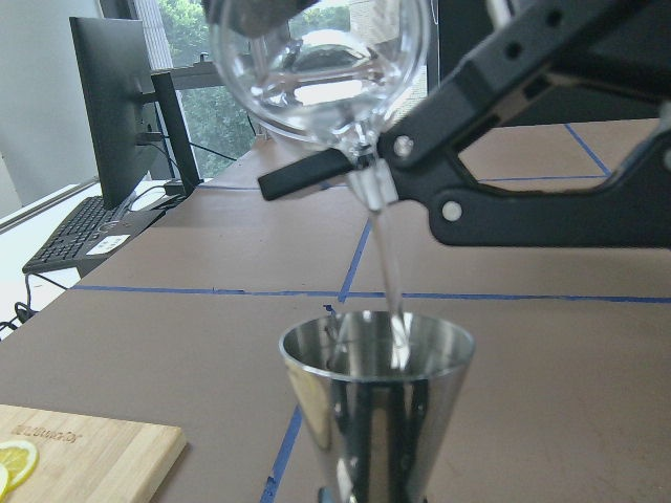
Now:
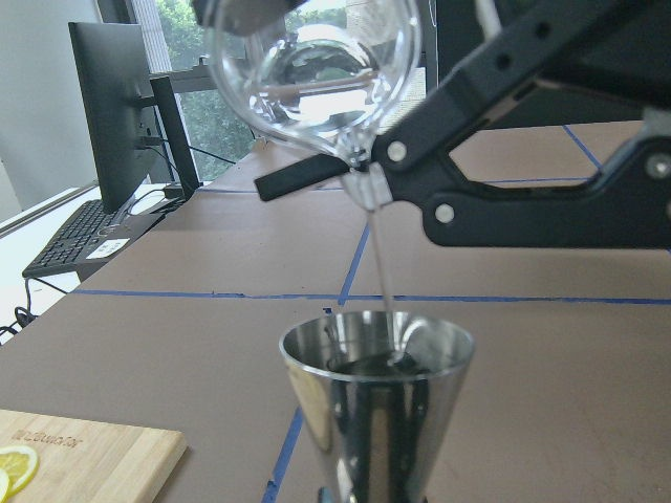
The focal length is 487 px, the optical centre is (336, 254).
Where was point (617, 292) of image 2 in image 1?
[618, 291]
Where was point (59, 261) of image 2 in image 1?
[59, 257]
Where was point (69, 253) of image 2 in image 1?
[69, 249]
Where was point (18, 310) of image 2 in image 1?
[18, 306]
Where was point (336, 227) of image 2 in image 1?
[336, 225]
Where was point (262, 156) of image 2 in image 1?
[263, 153]
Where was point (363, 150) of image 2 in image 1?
[368, 144]
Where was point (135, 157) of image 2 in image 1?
[136, 153]
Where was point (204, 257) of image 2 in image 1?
[205, 253]
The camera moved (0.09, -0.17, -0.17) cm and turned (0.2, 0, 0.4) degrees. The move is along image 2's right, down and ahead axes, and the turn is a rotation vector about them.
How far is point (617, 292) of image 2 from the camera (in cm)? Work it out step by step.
Match in image 1: (618, 291)
Lens distortion: small
Without the rotation = (618, 291) rotated by (-0.2, 0, -0.4) degrees = (618, 291)
Shift in x = 618 - 617 = 1 px, too small to triangulate
Estimated depth ~ 54.0 cm
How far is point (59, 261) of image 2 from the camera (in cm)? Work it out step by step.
Match in image 1: (59, 257)
Lens distortion: small
Without the rotation = (59, 257) rotated by (-0.2, 0, -0.4) degrees = (59, 261)
Shift in x = 59 - 59 = 0 px, too small to triangulate
Estimated depth ~ 101.3 cm
